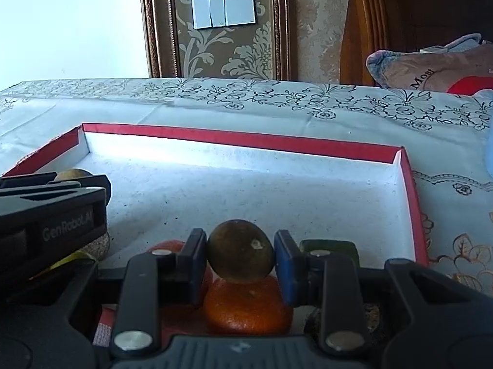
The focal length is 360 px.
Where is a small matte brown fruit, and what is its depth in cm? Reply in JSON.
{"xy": [240, 254], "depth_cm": 13.1}
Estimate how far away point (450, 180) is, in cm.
28.7
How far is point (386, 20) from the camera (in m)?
1.061
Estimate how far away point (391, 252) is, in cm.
21.4
